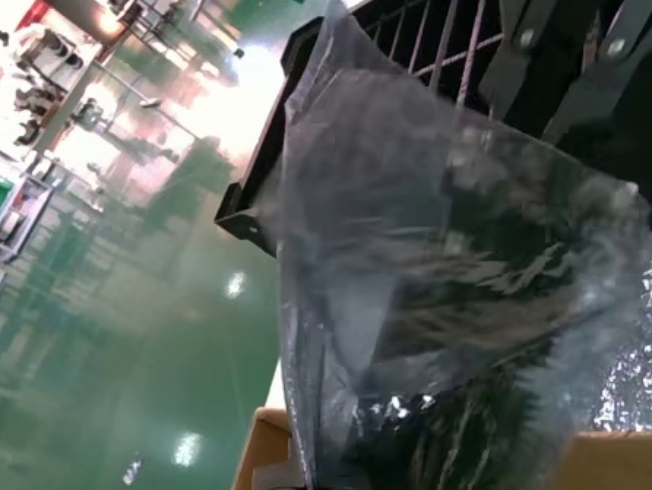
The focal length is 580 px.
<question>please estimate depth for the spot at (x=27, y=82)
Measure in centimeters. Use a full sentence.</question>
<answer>The distance from the camera to the spot at (x=27, y=82) is 434.0 cm.</answer>
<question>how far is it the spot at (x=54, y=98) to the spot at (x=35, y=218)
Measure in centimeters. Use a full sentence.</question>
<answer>The distance of the spot at (x=54, y=98) from the spot at (x=35, y=218) is about 229.8 cm.</answer>
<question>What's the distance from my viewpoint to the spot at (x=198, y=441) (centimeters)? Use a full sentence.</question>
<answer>From the lens, the spot at (x=198, y=441) is about 223.3 cm away.</answer>
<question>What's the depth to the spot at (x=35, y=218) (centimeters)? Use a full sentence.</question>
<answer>The estimated depth of the spot at (x=35, y=218) from the camera is 611.6 cm.</answer>
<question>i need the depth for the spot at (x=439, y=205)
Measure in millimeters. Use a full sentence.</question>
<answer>The spot at (x=439, y=205) sits 160 mm from the camera.</answer>
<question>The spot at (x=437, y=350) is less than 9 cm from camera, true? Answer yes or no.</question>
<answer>no</answer>
